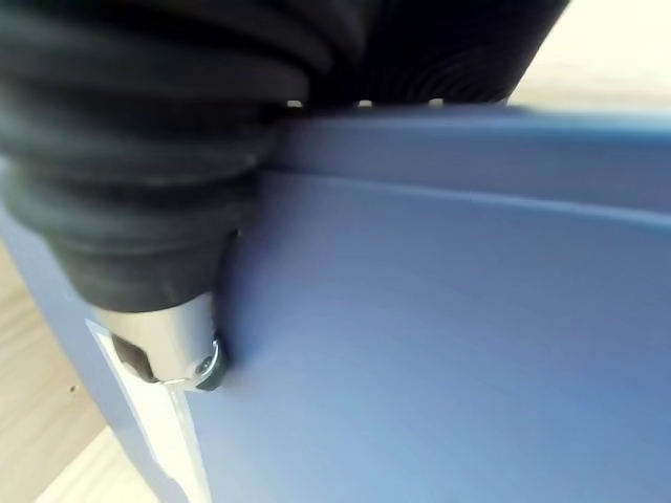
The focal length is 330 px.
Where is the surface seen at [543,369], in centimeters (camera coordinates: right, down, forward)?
(4.3, 2.0, 6.4)

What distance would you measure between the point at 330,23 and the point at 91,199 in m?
0.052

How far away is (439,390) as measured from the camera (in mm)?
76

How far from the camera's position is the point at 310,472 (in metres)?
0.126

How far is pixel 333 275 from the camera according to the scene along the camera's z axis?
7.8cm

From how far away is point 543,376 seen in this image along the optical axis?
0.211ft

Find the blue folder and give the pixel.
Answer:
(440, 347)

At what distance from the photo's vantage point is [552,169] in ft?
0.148

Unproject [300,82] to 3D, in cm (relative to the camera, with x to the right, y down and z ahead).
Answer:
(-0.3, -3.4, 6.1)

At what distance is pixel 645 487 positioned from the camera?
6.0cm

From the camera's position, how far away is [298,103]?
0.066m

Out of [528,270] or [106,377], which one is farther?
[106,377]

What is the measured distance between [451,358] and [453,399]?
0.037 ft

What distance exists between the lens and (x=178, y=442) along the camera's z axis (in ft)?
0.566

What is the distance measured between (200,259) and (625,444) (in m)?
0.093

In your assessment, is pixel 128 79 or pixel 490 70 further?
pixel 490 70

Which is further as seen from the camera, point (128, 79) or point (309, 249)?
point (309, 249)

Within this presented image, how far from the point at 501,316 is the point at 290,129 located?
0.053 m
